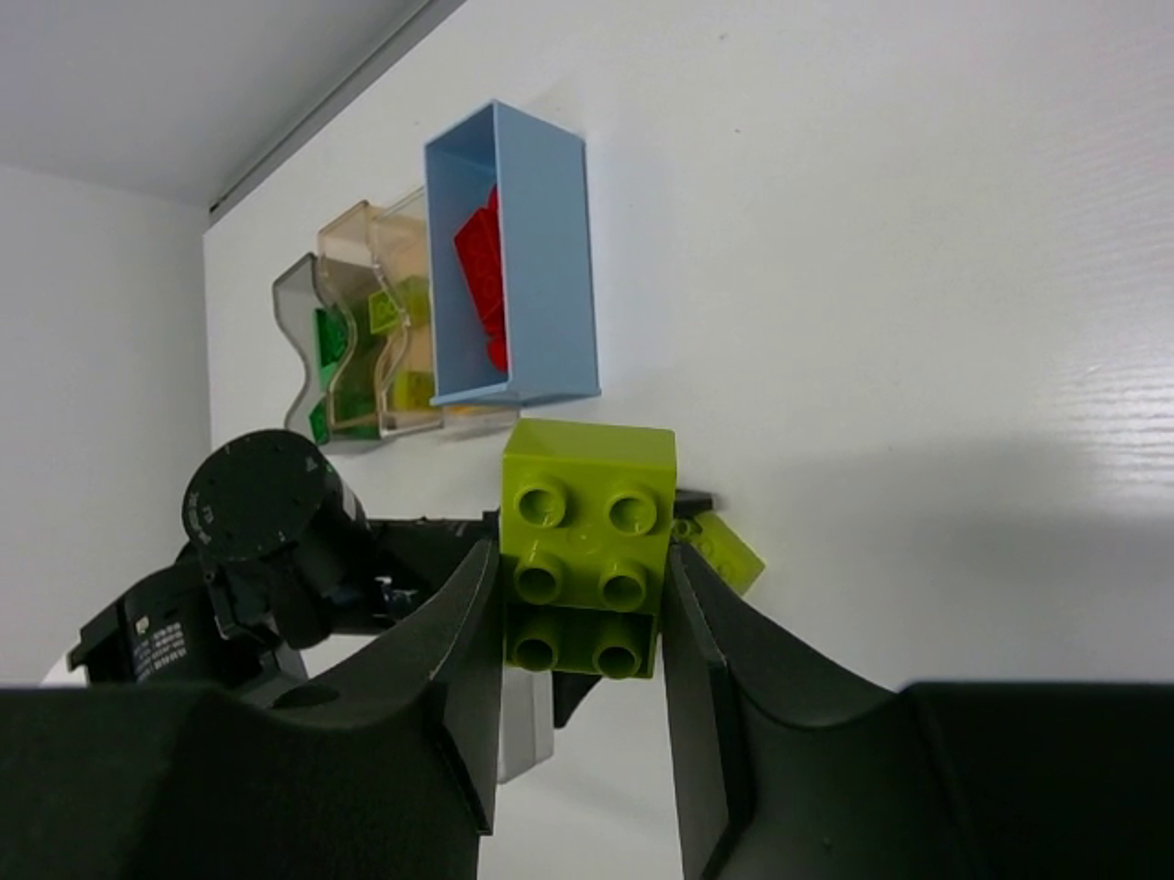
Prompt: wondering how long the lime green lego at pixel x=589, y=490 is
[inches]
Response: 1.9

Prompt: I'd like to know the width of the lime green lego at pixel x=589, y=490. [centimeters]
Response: 3.0

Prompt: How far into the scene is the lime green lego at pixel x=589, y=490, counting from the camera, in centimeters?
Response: 12.9

